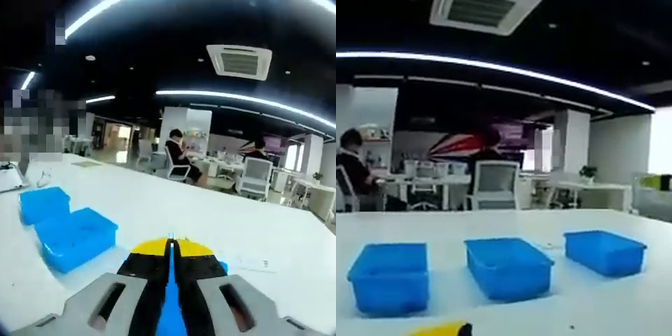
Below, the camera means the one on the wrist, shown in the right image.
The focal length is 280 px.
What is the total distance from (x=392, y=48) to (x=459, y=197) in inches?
100.84

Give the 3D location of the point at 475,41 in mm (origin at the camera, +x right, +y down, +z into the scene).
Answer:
(-436, -1619, 3341)

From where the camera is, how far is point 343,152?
234.3 cm

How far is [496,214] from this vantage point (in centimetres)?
114.0

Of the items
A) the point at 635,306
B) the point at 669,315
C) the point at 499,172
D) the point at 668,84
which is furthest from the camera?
the point at 668,84

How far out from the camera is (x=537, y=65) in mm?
4019

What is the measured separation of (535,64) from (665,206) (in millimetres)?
2815

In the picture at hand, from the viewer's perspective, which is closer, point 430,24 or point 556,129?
point 430,24

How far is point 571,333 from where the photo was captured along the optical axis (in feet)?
0.948

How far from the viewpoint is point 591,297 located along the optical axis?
1.286 feet

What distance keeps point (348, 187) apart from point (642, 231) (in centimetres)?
232.8

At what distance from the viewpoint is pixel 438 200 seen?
16.341 ft

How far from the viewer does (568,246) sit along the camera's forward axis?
1.970ft

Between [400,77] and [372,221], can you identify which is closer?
[372,221]

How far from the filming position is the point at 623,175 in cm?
491.9

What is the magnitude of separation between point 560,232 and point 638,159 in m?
4.505

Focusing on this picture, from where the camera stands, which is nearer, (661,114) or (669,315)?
(669,315)

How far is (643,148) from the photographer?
4.676m

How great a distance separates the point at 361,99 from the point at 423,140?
1.714 meters

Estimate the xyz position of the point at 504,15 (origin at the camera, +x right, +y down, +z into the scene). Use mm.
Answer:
(-74, -1502, 2466)

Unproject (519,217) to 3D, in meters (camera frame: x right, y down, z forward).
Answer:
(0.059, 0.197, 1.102)

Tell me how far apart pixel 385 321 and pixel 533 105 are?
18.313 feet

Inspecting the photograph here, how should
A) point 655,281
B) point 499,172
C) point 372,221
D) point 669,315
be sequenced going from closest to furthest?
1. point 669,315
2. point 655,281
3. point 372,221
4. point 499,172
